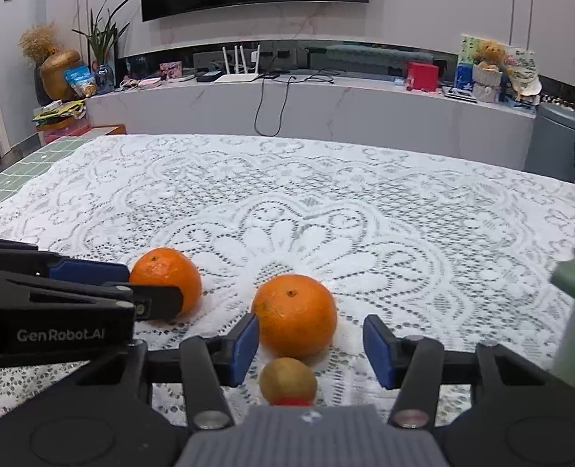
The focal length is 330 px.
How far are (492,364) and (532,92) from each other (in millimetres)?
1728

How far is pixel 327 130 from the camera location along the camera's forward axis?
1.478 metres

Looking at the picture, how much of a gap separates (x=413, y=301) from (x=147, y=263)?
17.4 centimetres

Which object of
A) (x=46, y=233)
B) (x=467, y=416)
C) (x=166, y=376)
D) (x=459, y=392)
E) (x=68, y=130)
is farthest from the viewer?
(x=68, y=130)

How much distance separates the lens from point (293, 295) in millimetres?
173

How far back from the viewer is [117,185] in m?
0.379

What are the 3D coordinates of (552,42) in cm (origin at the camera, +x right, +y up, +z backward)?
(128.6, 96.8, -110.4)

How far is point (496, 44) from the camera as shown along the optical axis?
1202 millimetres

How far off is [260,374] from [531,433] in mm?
134

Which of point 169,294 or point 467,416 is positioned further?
point 169,294

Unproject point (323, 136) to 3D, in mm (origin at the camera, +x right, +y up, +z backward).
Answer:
(157, 440, -1496)

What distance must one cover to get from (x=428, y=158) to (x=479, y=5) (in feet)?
4.661

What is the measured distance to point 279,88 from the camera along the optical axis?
4.689 ft

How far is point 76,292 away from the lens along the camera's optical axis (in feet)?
0.367

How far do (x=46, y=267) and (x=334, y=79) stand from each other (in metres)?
1.556

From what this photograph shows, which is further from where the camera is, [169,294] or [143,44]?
[143,44]

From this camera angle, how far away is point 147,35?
1.668 m

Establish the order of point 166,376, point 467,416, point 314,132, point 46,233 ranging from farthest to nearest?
point 314,132
point 46,233
point 166,376
point 467,416

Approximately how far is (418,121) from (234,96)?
84.2 cm

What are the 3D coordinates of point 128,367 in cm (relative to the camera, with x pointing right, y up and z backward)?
(-4.1, -3.4, -7.6)

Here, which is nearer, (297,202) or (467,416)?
(467,416)

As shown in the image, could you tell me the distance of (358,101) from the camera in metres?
1.369

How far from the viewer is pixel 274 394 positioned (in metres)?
0.146
